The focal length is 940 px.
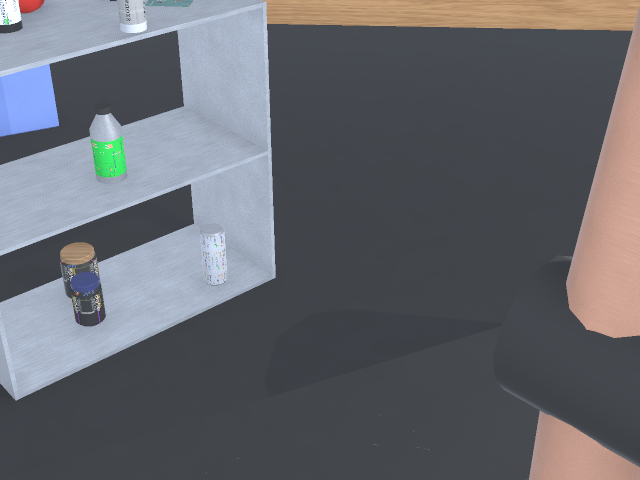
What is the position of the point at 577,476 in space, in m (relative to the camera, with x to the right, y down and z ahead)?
(0.166, 0.152, 0.603)

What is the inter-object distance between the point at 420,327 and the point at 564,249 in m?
0.479

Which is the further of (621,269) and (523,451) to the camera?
(523,451)

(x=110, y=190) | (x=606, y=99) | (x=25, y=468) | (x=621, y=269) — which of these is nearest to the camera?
(x=621, y=269)

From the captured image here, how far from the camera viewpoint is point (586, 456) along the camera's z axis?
0.591m

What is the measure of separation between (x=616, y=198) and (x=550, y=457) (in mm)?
188

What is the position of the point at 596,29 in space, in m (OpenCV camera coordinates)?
(1.049, -0.798, 3.553)

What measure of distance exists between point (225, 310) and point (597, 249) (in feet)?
5.009

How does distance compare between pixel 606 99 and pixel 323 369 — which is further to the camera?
pixel 606 99

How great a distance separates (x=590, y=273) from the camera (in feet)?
1.808

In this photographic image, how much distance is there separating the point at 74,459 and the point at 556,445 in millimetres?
413

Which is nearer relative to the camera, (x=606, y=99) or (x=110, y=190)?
(x=110, y=190)

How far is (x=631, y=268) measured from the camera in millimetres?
531

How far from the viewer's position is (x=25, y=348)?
189.6cm

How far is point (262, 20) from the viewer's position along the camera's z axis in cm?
180.9

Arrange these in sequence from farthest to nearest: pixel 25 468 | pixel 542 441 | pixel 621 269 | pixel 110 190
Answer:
pixel 110 190, pixel 25 468, pixel 542 441, pixel 621 269

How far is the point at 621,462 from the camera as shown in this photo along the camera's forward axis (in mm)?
589

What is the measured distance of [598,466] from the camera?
1.942 ft

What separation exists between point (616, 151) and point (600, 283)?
77 mm

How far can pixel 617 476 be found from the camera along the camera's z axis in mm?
595

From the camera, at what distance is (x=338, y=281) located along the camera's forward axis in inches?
83.19

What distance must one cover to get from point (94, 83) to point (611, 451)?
2.777 metres

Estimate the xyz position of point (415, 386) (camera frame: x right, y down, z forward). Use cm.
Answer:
(8.9, 13.7, 87.7)
